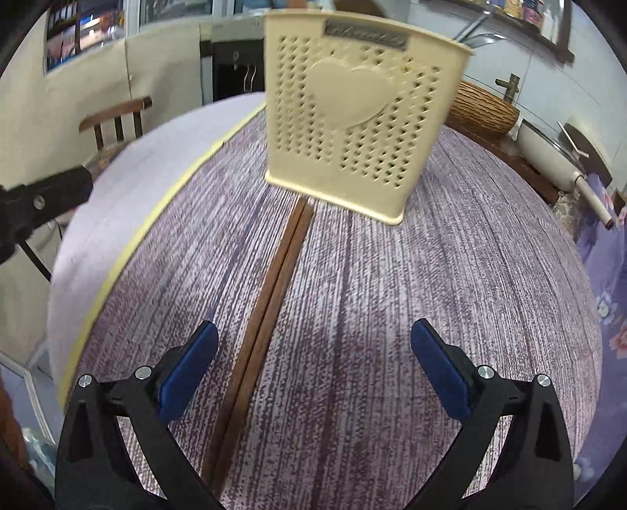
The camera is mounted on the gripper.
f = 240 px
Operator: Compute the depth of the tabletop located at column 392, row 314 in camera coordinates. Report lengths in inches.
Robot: 5.6 inches, roughly.
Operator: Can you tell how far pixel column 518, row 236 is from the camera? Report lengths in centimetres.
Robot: 22.1 centimetres.
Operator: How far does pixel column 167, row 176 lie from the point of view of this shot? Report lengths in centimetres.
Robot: 21.1 centimetres or so.
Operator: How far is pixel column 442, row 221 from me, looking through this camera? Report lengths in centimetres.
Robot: Estimated at 21.1 centimetres.
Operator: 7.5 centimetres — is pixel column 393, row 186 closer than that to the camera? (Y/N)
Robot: N
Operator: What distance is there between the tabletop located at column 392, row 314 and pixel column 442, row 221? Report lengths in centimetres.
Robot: The distance is about 12.5 centimetres.
